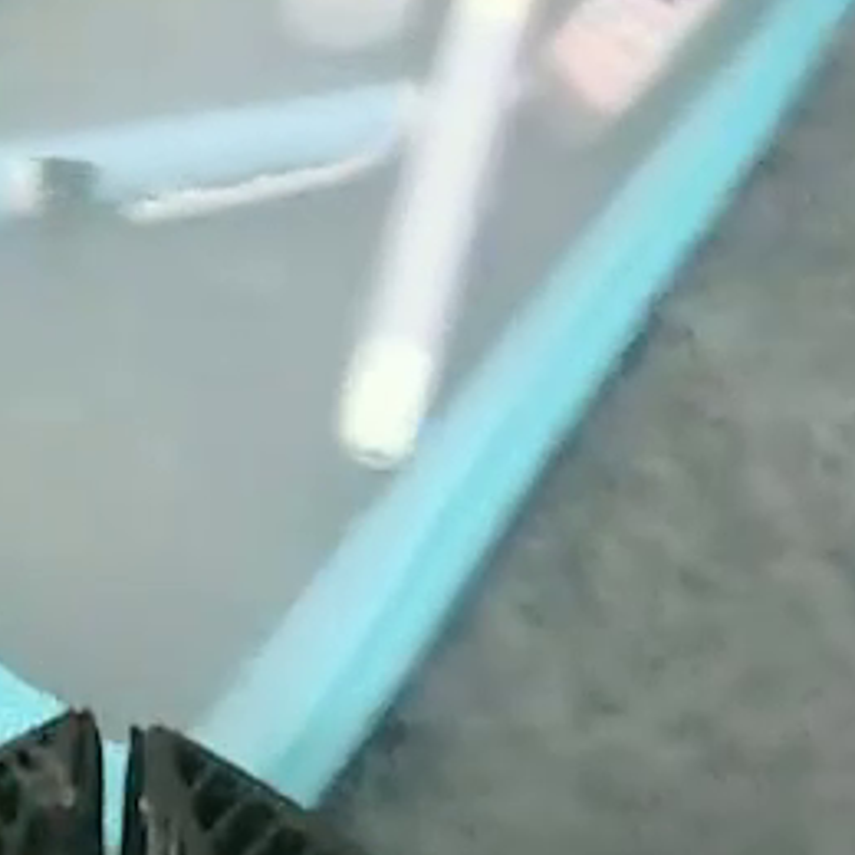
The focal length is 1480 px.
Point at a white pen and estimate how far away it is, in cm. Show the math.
Position in the image: (392, 366)
Endpoints: (429, 88), (508, 109)
Apparent size = √((508 - 429)² + (109 - 88)²) = 82 px
True size ≈ 1.3 cm
Distance = focal length · true size / apparent size = 1480 · 1.3 / 82 = 23.5 cm
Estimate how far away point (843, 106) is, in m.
0.258
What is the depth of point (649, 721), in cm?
21.6
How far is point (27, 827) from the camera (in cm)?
11.6
